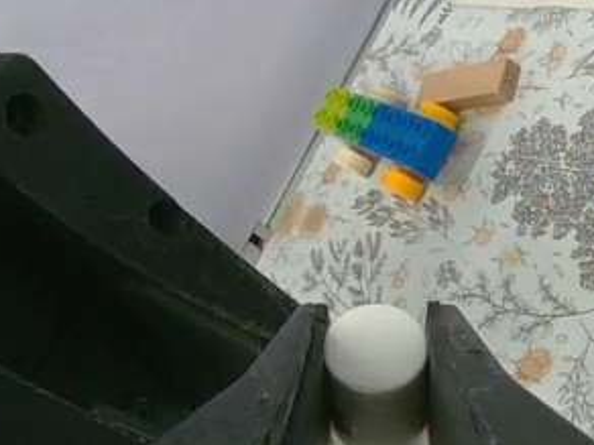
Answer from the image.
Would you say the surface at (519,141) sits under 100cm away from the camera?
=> Yep
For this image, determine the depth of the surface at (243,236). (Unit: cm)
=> 78.9cm
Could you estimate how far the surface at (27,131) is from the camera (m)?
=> 0.162m
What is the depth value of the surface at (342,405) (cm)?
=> 12.8cm
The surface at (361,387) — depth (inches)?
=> 4.9in
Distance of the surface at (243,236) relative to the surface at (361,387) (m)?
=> 0.667m
